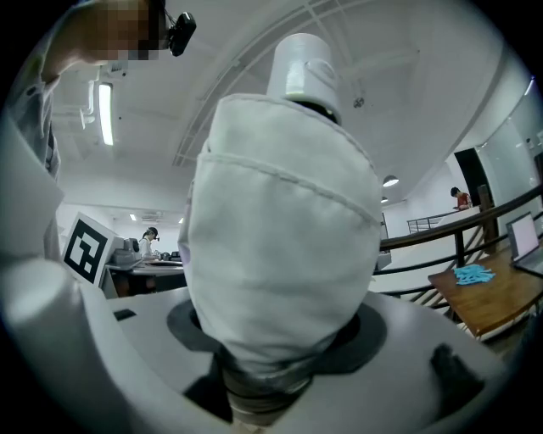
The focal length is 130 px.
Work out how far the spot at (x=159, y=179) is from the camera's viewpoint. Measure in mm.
About 2779mm.
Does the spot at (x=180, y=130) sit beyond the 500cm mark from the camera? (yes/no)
No.
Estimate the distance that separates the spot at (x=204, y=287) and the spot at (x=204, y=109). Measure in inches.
About 114.7in.
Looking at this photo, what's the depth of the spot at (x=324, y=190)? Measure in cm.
About 5.1cm.
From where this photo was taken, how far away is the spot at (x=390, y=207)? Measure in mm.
About 4877mm.
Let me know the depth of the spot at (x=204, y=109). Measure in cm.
About 178.6cm.
